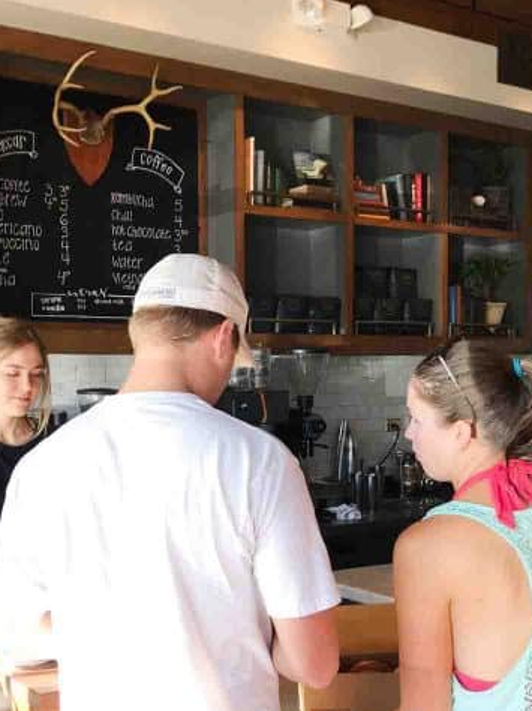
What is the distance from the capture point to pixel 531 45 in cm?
546

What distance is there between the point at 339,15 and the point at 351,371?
1.90 metres

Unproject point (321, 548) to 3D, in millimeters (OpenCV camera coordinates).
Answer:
(74, 257, 1331)

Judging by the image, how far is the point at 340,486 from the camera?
5.08 meters

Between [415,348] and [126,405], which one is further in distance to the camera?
[415,348]

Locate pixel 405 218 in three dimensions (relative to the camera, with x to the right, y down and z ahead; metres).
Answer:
(0.73, -0.72, 5.39)

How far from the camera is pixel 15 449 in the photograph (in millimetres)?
2756

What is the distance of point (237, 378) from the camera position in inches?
184

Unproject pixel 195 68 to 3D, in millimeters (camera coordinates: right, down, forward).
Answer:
(-313, -1261, 4505)

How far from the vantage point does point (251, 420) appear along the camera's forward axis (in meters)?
4.57

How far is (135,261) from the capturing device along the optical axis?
181 inches

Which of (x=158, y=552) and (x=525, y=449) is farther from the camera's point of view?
(x=525, y=449)

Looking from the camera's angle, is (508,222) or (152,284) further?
(508,222)

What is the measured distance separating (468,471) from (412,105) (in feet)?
12.9

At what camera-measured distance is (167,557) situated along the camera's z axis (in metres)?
1.26

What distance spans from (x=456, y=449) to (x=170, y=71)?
10.5 feet

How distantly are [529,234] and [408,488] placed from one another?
65.5 inches

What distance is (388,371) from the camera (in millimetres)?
5793

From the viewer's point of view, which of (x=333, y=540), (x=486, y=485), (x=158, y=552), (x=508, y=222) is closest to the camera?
(x=158, y=552)

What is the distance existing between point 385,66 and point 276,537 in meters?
3.95

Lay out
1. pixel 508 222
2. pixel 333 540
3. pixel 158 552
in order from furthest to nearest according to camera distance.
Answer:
pixel 508 222, pixel 333 540, pixel 158 552

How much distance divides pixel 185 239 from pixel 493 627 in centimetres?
347

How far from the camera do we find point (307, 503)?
1.35 meters
